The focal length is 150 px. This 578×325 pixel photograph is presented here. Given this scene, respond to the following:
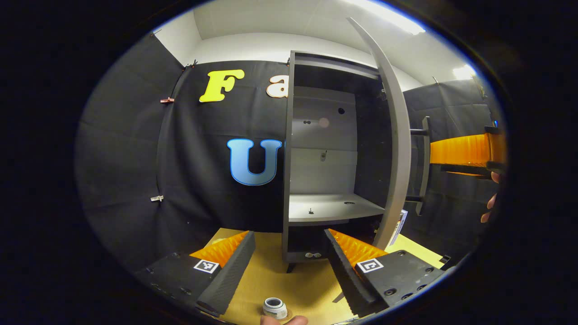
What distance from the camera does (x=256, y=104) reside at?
3.013 feet

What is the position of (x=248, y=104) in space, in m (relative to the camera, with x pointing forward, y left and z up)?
(0.908, 0.276, 0.478)

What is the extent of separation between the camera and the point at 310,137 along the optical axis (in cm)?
77.5

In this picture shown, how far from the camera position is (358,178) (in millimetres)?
768

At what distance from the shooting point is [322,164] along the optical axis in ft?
2.579

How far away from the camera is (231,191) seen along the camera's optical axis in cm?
90.4

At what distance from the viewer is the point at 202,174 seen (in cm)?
85.3

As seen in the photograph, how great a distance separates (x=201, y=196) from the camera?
0.856 m

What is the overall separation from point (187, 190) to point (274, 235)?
27.17 inches

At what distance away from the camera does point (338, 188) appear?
2.627 feet

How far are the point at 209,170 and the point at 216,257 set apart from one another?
918 mm

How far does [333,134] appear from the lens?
785 millimetres

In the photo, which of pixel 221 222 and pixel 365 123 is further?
pixel 221 222

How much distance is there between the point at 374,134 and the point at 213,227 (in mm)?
1212

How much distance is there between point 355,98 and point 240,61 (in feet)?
3.213

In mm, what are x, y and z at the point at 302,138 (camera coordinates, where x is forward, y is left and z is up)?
(771, -80, 165)

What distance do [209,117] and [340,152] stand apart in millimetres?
896

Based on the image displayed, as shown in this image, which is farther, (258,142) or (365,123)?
(258,142)

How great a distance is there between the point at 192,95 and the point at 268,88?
59.4 cm

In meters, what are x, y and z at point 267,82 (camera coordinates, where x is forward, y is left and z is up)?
(0.928, 0.155, 0.708)
